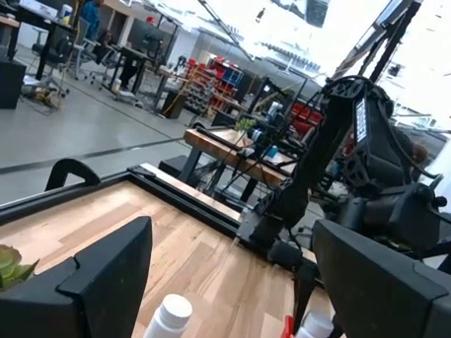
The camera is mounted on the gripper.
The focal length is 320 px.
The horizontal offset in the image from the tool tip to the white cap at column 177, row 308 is 0.046 m left.
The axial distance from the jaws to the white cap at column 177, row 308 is 0.190 m.
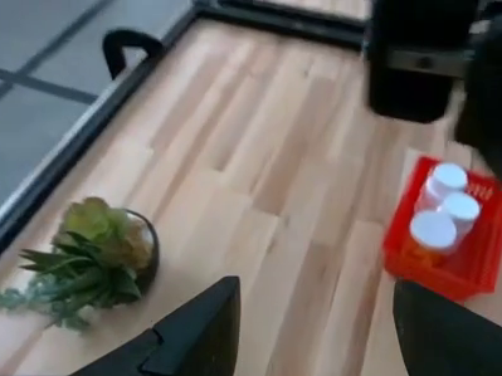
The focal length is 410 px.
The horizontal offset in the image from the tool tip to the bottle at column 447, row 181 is 0.164 m right.
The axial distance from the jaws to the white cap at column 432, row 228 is 0.290 m.
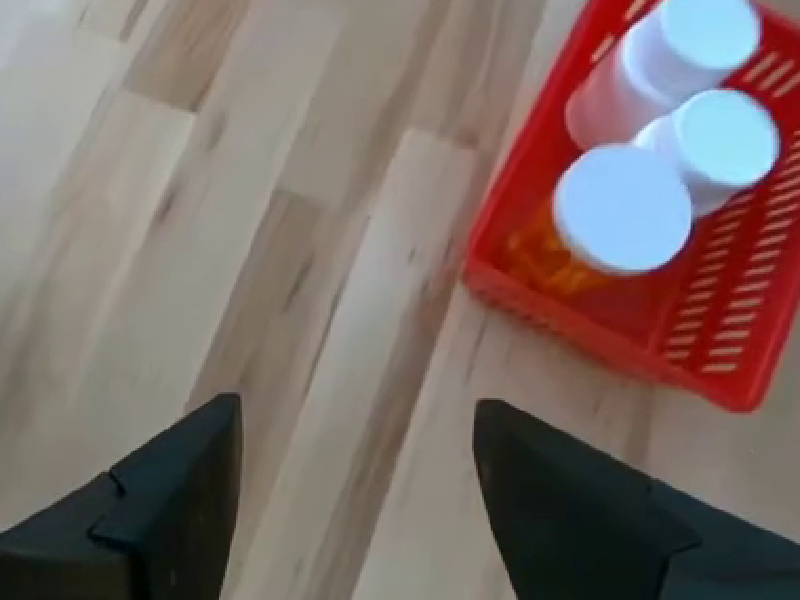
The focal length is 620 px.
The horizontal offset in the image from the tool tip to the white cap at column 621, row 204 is 0.093 m right.
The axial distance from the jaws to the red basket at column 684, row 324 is 0.145 m.
